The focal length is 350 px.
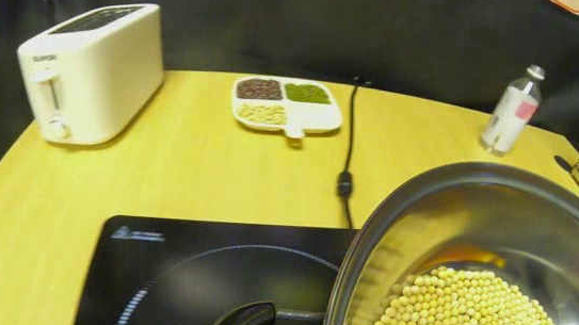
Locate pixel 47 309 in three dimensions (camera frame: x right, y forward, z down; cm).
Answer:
(-21.5, 21.8, 13.7)

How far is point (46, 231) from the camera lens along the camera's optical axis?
0.937 ft

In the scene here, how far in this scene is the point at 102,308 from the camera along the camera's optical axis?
188 mm

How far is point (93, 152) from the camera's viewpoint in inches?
15.35

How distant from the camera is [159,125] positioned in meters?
0.450

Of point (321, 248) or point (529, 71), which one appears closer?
point (321, 248)

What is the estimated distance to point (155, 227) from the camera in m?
0.249

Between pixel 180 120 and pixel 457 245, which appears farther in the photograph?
pixel 180 120

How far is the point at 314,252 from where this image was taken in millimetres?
249

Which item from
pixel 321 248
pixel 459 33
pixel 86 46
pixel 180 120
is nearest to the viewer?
pixel 321 248

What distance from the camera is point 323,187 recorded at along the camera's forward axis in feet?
1.286

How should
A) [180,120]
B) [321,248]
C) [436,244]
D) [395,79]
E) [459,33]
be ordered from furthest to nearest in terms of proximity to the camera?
[395,79] > [459,33] > [180,120] > [321,248] > [436,244]

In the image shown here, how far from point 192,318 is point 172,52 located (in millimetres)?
566

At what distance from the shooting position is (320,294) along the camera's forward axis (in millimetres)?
219

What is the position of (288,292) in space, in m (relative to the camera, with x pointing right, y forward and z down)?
(0.000, 0.217, 0.100)

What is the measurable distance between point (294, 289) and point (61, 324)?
8.09 inches

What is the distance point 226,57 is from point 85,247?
46.7 centimetres

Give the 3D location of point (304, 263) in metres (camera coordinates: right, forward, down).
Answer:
(0.011, 0.239, 0.084)

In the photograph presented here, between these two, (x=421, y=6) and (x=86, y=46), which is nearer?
(x=86, y=46)

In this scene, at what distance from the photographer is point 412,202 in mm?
150

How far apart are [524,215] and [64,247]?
1.285 feet

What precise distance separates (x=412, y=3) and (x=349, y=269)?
57.0cm

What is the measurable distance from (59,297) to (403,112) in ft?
1.910
